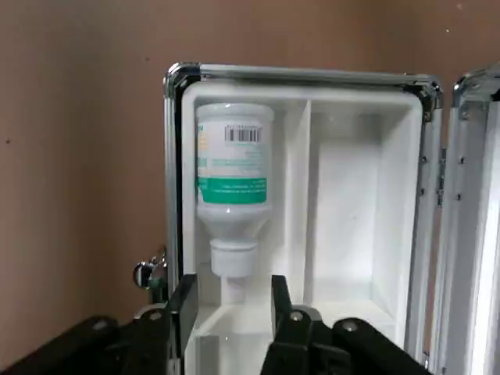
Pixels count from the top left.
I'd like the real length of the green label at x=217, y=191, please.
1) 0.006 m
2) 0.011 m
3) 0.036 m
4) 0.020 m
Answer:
3
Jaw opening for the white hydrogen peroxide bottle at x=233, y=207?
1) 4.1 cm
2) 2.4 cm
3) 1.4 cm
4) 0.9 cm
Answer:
1
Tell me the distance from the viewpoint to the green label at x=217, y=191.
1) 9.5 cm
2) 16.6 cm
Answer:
2
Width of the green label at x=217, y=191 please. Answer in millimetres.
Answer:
14 mm
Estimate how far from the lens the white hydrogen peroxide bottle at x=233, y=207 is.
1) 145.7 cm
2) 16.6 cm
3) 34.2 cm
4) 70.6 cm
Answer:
2
